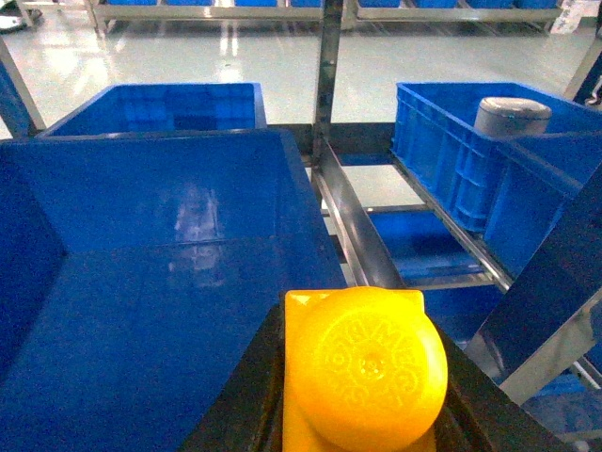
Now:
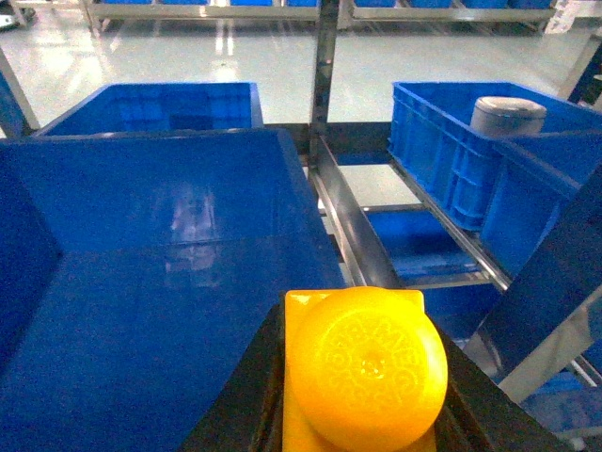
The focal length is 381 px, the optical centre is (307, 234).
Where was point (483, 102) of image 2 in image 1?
[487, 102]
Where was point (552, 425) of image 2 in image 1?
[554, 427]
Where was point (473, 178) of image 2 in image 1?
[477, 179]
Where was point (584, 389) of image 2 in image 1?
[587, 391]
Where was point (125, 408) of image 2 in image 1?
[127, 407]
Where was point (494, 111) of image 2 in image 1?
[498, 112]
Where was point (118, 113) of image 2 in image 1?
[122, 114]
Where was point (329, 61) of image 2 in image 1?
[333, 62]
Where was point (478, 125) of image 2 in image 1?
[482, 126]
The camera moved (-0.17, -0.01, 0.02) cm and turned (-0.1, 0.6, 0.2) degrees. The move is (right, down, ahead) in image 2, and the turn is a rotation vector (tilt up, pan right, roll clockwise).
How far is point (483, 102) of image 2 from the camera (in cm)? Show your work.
Match in image 1: (487, 102)
Lens distortion: small
Corrected for the turn = (487, 102) rotated by (0.1, -0.6, -0.2) degrees = (482, 101)
Disparity in x = 482 − 483 = -1 px, too small to triangulate
Estimated depth ≈ 83.3 cm
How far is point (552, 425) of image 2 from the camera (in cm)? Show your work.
Match in image 1: (554, 427)
Lens distortion: small
Corrected for the turn = (554, 427) rotated by (0.1, -0.6, -0.2) degrees = (549, 424)
Disparity in x = 549 − 552 = -3 px, too small to triangulate
Estimated depth ≈ 38.2 cm
